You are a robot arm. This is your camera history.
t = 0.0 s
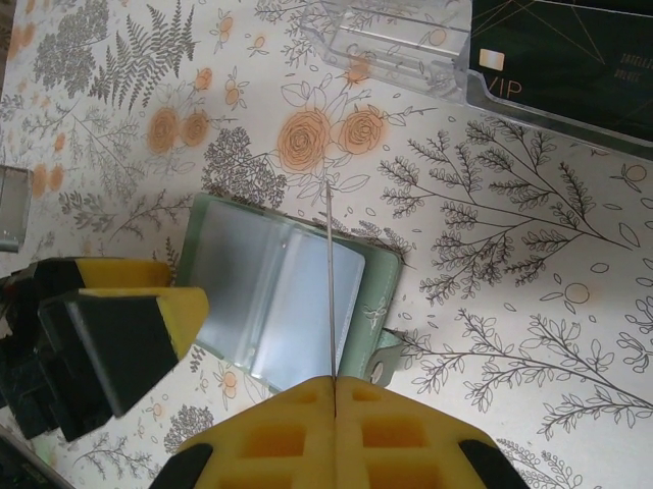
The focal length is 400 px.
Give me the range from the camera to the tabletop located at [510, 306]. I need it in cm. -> 18.3
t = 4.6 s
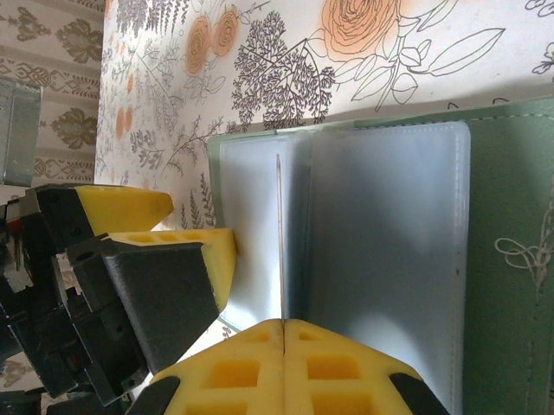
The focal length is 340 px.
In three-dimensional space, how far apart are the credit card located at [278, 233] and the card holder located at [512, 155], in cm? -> 8.2
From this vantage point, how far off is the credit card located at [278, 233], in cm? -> 13.7
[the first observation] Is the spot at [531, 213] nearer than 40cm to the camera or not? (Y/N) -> Y
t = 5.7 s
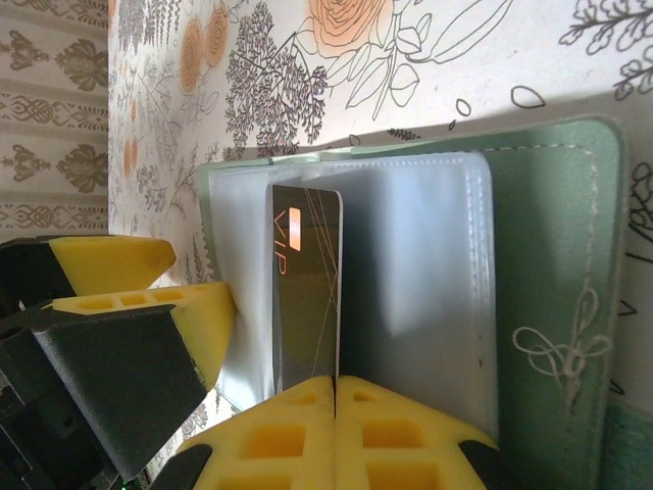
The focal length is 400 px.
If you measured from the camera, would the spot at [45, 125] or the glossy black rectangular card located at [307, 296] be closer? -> glossy black rectangular card located at [307, 296]
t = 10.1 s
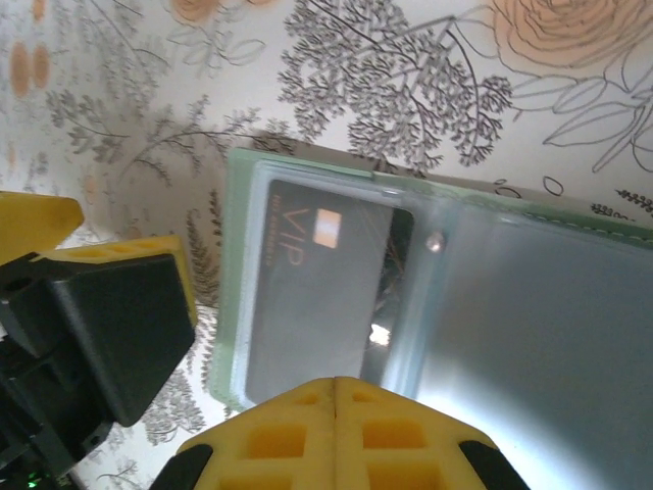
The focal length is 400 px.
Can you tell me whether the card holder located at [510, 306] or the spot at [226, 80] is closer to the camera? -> card holder located at [510, 306]
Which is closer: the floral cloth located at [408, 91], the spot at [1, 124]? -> floral cloth located at [408, 91]
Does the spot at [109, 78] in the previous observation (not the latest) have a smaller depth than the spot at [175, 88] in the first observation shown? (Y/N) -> N
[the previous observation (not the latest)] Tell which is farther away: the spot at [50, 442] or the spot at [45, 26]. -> spot at [45, 26]
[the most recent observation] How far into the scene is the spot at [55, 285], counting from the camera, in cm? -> 10.5
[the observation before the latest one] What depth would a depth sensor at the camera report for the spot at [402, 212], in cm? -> 8.8
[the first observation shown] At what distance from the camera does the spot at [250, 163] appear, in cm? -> 27.6
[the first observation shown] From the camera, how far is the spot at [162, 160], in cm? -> 32.7
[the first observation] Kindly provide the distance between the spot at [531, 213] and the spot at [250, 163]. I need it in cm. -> 18.0
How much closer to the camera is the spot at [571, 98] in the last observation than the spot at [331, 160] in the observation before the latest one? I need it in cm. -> 2.4
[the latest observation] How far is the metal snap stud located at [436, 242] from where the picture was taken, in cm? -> 11.3
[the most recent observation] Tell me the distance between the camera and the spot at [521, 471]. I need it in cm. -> 10.3
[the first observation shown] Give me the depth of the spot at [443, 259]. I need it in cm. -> 20.1
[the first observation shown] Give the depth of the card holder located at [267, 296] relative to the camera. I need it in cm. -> 25.4
